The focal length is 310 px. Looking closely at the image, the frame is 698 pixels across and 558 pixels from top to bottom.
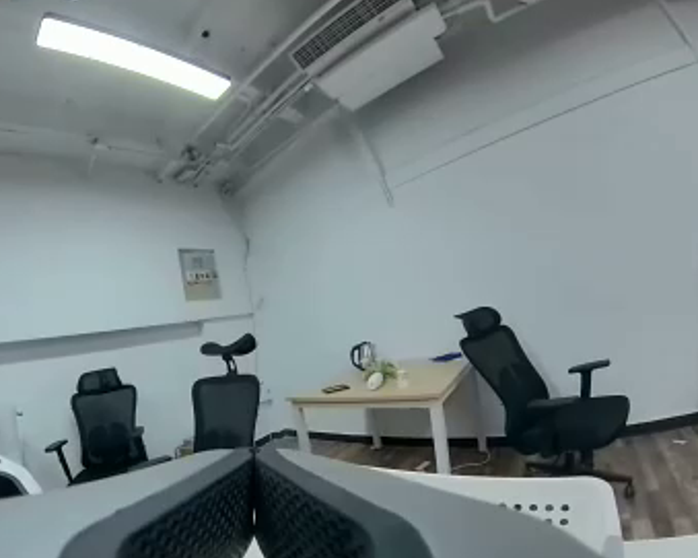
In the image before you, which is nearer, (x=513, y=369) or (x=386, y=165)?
(x=513, y=369)

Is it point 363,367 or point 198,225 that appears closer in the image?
point 363,367

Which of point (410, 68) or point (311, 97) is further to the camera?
point (311, 97)

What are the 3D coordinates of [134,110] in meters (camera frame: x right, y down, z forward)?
(-1.752, -1.529, 2.100)

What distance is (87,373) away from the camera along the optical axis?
5.498ft

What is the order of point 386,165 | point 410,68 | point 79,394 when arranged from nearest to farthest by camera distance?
point 79,394 → point 410,68 → point 386,165

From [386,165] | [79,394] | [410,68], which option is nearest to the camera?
[79,394]

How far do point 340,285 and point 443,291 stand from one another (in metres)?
0.918

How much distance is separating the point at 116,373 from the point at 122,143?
1.973 metres

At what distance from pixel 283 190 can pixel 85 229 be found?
6.584ft

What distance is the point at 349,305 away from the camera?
9.339ft

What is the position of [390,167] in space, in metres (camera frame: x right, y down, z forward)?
(0.366, -0.924, 2.623)

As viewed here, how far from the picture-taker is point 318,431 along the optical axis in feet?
9.898

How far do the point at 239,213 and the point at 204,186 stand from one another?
0.549m

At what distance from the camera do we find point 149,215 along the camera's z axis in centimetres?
259.2

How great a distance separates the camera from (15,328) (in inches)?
54.90

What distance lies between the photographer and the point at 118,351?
6.893 ft

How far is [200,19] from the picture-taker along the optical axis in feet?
5.413

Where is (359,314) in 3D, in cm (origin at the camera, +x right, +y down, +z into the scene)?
(9.6, 30.9, 279.6)

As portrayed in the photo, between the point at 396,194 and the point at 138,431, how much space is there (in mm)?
2619

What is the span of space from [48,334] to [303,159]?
282.3 centimetres

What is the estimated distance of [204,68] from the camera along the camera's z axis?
1.632 metres

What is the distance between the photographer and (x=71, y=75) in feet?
4.801
